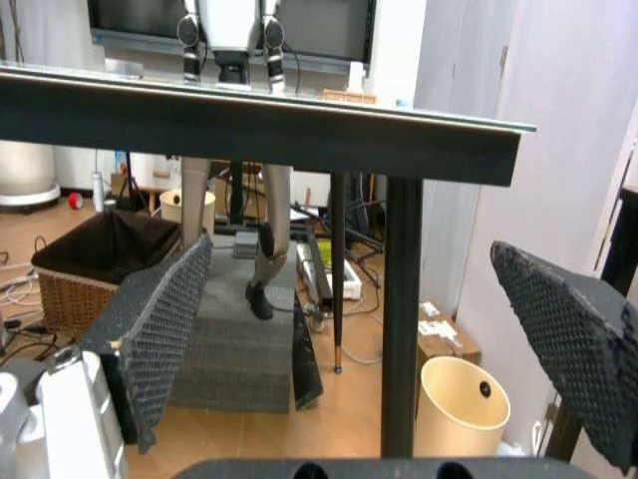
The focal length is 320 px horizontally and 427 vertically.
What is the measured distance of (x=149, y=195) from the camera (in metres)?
2.321

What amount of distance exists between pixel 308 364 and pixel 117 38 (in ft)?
7.164

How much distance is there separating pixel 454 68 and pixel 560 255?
2.587ft

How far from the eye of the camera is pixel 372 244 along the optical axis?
2266 mm

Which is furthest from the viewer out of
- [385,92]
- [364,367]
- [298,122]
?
[385,92]

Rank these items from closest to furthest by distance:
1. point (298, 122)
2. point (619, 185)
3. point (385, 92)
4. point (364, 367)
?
point (298, 122)
point (619, 185)
point (364, 367)
point (385, 92)

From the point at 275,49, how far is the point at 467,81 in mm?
739

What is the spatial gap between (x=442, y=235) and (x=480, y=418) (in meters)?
0.619

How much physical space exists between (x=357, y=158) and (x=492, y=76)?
3.291ft

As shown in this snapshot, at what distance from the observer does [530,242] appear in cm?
91.9

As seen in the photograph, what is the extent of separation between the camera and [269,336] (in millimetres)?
1075

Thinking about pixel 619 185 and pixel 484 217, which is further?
pixel 484 217

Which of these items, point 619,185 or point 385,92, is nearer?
point 619,185

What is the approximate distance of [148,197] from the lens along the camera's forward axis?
2.321 m

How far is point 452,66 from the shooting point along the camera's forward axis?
54.41 inches

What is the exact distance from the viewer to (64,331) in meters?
1.053

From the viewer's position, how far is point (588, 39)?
76.3 cm

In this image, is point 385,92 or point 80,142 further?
point 385,92

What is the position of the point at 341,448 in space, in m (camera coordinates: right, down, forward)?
(0.081, 0.476, 0.995)

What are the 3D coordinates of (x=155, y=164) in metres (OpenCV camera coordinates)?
(-1.116, -0.413, 2.236)

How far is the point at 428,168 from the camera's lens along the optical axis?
12.39 inches

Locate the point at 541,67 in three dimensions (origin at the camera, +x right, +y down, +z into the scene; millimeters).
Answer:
(629, -366, 883)

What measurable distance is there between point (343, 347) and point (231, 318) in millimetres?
527
